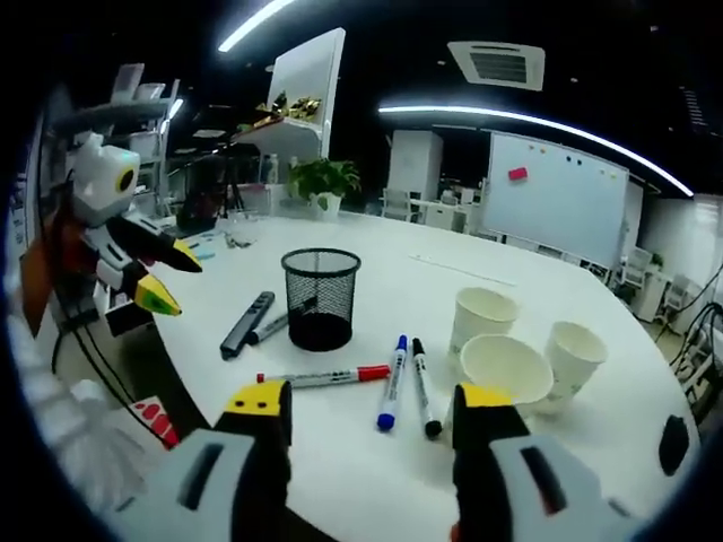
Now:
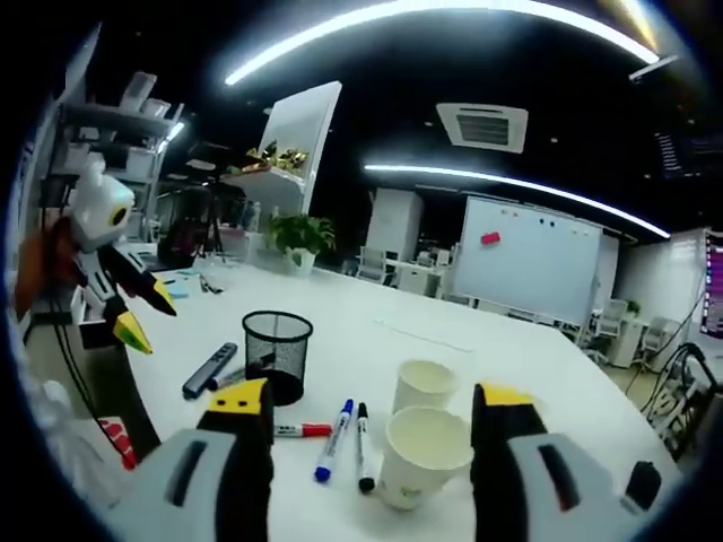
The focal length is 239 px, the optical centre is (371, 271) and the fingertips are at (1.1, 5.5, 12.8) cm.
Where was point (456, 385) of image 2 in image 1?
[517, 313]
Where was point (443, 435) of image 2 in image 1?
[519, 364]
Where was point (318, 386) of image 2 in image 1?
[367, 324]
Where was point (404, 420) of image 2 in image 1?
[477, 349]
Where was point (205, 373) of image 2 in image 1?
[243, 327]
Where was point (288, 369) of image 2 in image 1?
[334, 311]
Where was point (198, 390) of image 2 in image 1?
[237, 347]
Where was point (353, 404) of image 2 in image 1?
[406, 341]
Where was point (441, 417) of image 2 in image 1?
[513, 345]
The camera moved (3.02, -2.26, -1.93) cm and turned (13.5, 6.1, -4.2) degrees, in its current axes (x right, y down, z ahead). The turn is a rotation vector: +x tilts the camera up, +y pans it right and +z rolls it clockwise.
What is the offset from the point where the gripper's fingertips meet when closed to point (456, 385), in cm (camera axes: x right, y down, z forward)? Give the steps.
In image 1: (517, 313)
Lens distortion: too large to triangulate
Depth by eye ≈ 22.4 cm
Right of the camera ≈ 9.1 cm
Down from the camera ≈ 12.3 cm
From the fingertips = (right, down, depth) - fingertips = (9.1, 12.3, 22.4) - (1.1, 5.5, 12.8) = (8.0, 6.8, 9.6) cm
Between the fingers? no
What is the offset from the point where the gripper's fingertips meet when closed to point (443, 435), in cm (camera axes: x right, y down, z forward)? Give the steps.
In image 1: (519, 364)
Lens distortion: too large to triangulate
Depth by eye ≈ 16.6 cm
Right of the camera ≈ 6.3 cm
Down from the camera ≈ 14.4 cm
From the fingertips = (right, down, depth) - fingertips = (6.3, 14.4, 16.6) - (1.1, 5.5, 12.8) = (5.2, 8.9, 3.8) cm
Between the fingers? no
